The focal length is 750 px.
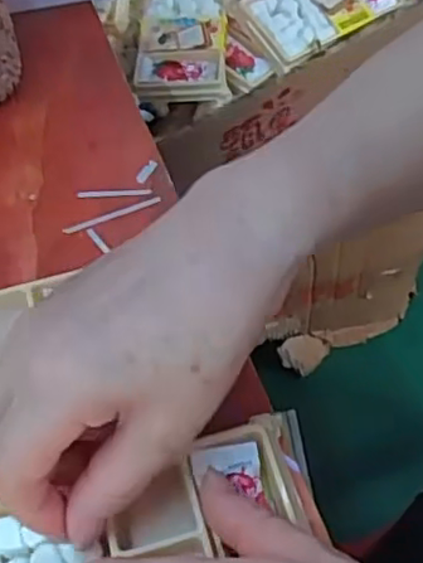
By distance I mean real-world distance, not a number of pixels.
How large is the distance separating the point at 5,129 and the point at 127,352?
0.221 metres

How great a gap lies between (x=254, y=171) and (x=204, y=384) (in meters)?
0.085

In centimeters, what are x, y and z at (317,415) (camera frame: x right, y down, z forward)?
(14.8, 18.5, 105.2)

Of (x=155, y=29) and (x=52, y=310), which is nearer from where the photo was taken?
(x=52, y=310)

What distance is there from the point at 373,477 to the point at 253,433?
0.763 metres

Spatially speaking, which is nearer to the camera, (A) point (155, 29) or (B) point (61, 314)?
(B) point (61, 314)

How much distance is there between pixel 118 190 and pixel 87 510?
17.7cm

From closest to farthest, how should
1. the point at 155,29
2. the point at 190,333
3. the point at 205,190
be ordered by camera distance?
the point at 190,333 → the point at 205,190 → the point at 155,29

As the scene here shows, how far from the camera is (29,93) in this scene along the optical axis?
1.404ft

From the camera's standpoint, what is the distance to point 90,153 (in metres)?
0.411

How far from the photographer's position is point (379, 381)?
1.089 metres

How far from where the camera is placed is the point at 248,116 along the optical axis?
1.910 feet

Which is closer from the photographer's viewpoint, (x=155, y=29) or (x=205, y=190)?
(x=205, y=190)

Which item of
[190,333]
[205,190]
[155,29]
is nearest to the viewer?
[190,333]

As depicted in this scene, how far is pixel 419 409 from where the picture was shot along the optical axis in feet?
3.600

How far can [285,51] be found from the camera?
59.4 centimetres

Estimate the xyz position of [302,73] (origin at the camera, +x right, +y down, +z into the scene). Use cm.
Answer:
(7.2, -16.4, 58.3)

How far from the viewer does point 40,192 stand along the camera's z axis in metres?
0.391

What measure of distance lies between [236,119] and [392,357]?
2.072ft

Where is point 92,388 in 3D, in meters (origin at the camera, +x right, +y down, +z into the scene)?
(-0.038, 0.034, 0.243)

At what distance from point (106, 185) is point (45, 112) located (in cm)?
6.6

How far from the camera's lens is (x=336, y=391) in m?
1.067

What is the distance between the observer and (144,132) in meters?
0.417
